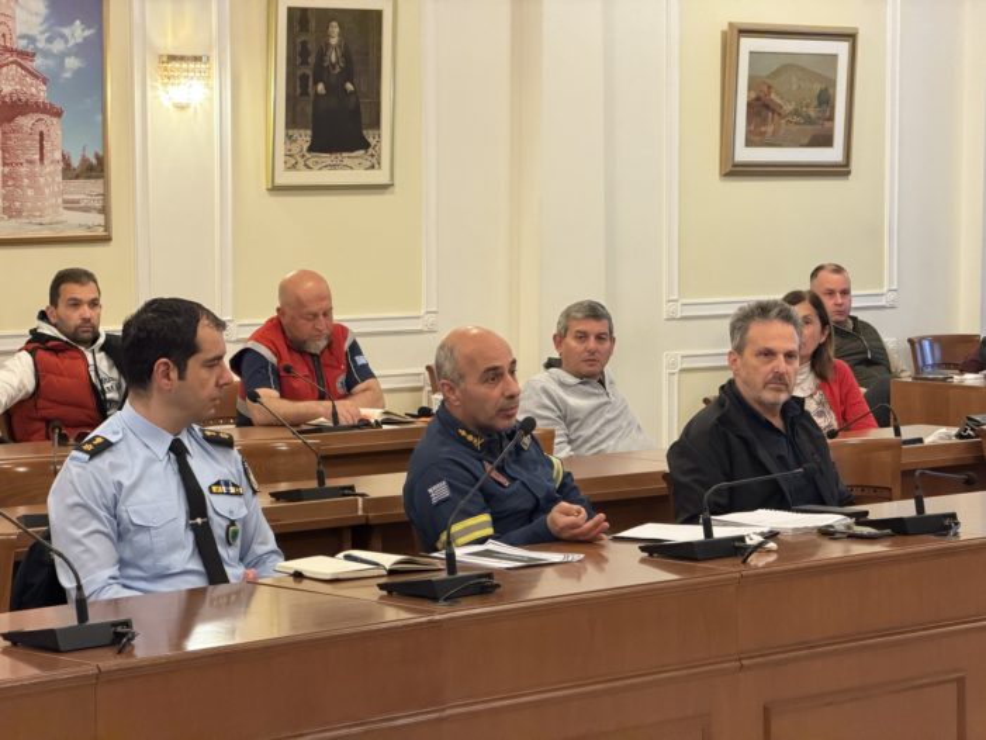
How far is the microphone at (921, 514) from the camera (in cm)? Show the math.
Opposite edges: (855, 522), (958, 532)
True size across the line of sight ≈ 23.7 cm
Size in the image = √((958 − 855)² + (532 − 522)²) = 103 px
Focal length ≈ 2850 px
Distance = focal length × true size / size in the image = 2850 × 23.7 / 103 = 655.8 cm
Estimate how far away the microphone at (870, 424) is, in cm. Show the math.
Opposite edges: (824, 432), (920, 438)
True size across the line of sight ≈ 27.8 cm
Size in the image = √((920 − 824)² + (438 − 432)²) = 96 px
Distance = focal length × true size / size in the image = 2850 × 27.8 / 96 = 825.3 cm
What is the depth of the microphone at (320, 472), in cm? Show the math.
Opposite edges: (248, 392), (345, 496)
True size across the line of sight ≈ 35.4 cm
Size in the image = √((345 − 248)² + (496 − 392)²) = 142 px
Distance = focal length × true size / size in the image = 2850 × 35.4 / 142 = 710.5 cm
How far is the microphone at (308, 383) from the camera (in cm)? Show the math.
Opposite edges: (281, 395), (341, 395)
True size across the line of sight ≈ 18.0 cm
Size in the image = 341 − 281 = 60 px
Distance = focal length × true size / size in the image = 2850 × 18.0 / 60 = 855.0 cm
